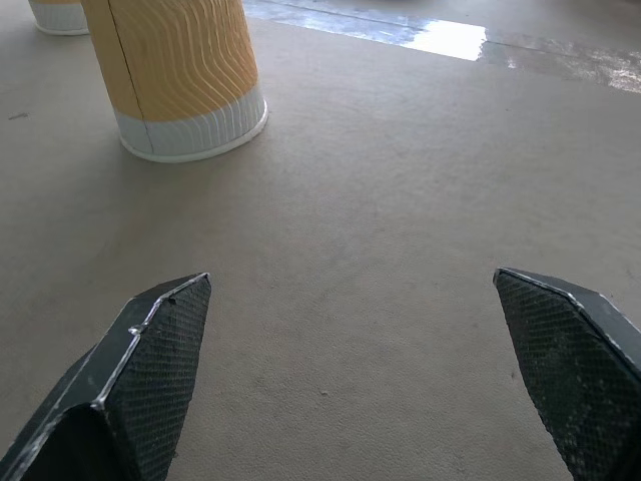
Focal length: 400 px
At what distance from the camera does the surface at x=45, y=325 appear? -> 116 mm
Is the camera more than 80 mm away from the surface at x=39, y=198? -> yes
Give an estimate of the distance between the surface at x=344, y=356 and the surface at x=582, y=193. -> 116 mm
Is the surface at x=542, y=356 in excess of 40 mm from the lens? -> yes
